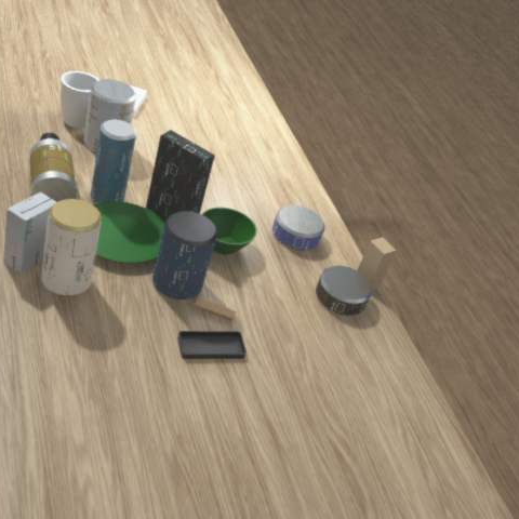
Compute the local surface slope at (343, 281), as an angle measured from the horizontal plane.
Approx. 0 degrees.
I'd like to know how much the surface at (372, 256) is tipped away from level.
Approx. 90 degrees.
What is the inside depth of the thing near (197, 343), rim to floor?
Approx. 0.8 cm.
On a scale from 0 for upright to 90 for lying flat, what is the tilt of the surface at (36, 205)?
Approx. 90 degrees.
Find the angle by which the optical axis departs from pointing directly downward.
Approx. 52 degrees.
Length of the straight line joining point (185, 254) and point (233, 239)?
Approx. 20.3 cm.
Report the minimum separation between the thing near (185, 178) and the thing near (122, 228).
Approx. 0.6 cm.
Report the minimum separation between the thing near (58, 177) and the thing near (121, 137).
Approx. 2.7 cm.
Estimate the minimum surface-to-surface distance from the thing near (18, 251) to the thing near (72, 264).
Approx. 1.7 cm.
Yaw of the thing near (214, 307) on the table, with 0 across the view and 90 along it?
Approx. 15 degrees.
